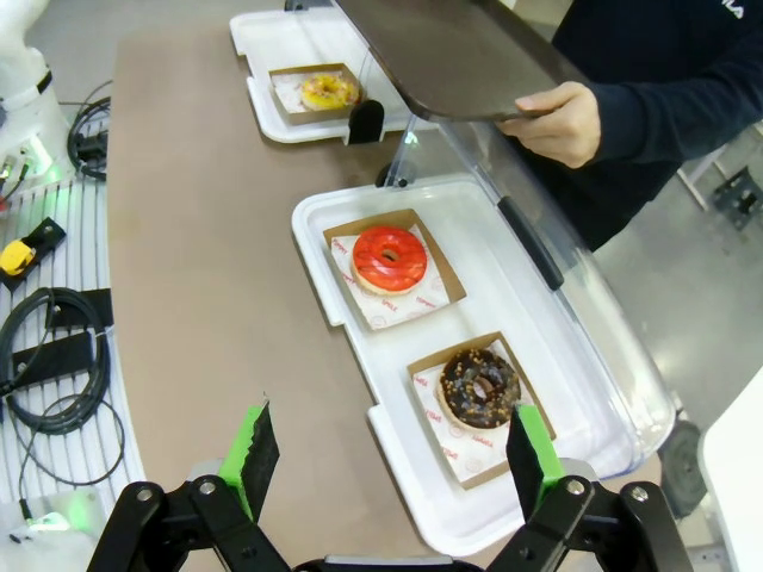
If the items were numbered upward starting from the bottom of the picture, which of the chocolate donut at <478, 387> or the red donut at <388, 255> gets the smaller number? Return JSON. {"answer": "the chocolate donut"}
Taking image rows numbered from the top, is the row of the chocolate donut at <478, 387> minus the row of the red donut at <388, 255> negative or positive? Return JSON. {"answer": "positive"}
